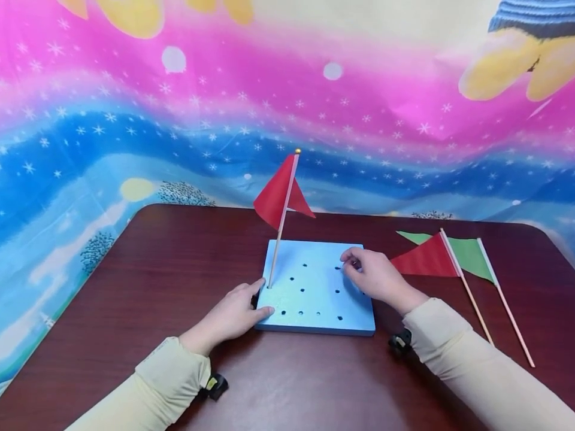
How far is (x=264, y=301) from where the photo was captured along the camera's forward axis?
49.3 cm

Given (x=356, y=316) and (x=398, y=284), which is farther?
(x=356, y=316)

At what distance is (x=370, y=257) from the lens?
454 mm

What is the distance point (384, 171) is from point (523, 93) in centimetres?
24.3

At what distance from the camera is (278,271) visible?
1.777ft

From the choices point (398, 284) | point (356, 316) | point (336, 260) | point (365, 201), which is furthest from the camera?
point (365, 201)

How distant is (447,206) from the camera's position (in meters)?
0.677

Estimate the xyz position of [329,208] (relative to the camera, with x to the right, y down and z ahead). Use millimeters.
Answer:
(105, -20, 699)

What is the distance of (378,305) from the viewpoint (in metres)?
0.491

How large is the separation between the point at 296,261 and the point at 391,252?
0.227 metres

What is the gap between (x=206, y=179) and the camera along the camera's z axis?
24.70 inches

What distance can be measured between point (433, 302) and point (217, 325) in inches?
11.79

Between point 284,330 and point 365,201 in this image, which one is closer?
point 284,330

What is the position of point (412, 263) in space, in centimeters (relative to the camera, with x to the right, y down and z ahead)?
(26.8, 11.5, 59.4)

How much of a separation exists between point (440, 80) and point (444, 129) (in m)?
0.088

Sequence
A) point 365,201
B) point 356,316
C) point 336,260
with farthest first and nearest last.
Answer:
point 365,201 > point 336,260 > point 356,316

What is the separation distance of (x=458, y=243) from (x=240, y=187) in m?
0.514

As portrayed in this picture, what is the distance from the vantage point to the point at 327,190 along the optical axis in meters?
0.653

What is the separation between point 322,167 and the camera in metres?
0.605

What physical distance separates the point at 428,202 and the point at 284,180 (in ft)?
1.438

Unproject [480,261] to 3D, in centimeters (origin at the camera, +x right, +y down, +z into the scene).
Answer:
(41.4, 11.1, 58.4)

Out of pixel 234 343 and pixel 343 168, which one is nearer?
pixel 234 343

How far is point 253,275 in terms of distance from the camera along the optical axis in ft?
1.879
